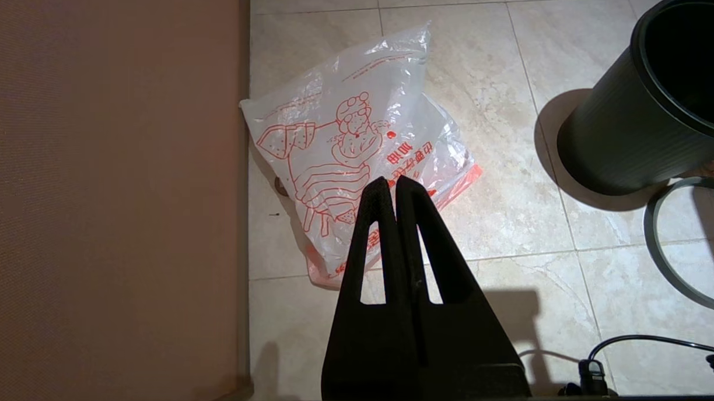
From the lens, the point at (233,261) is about 579 mm away.
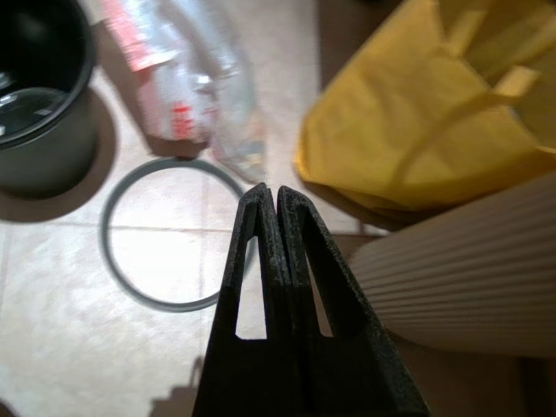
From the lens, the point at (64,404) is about 600 mm away.
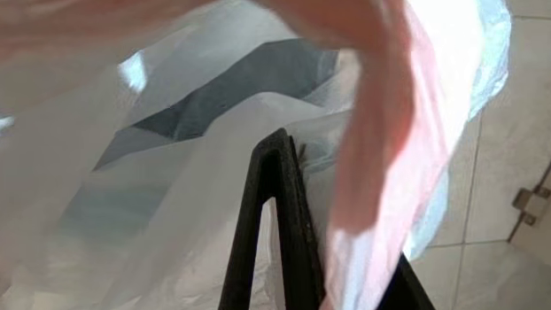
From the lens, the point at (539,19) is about 735 mm away.
